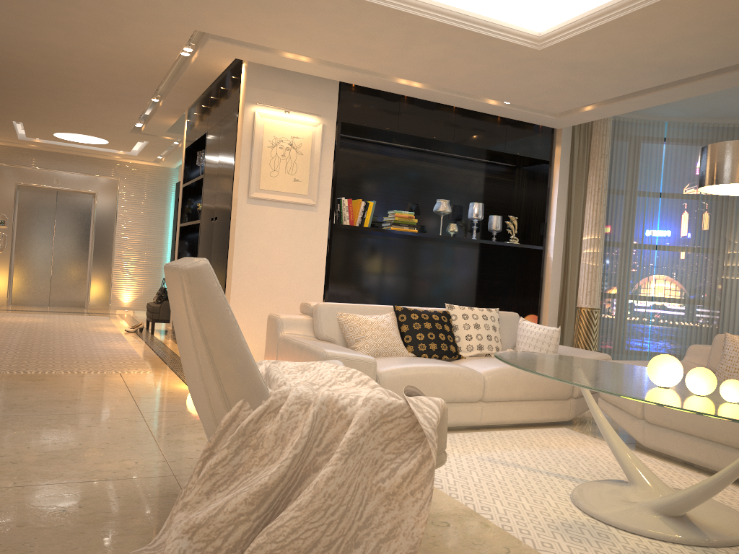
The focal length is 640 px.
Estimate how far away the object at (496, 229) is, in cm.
696.2
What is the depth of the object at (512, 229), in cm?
675.9
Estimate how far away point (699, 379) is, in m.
2.57
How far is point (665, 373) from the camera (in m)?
2.71
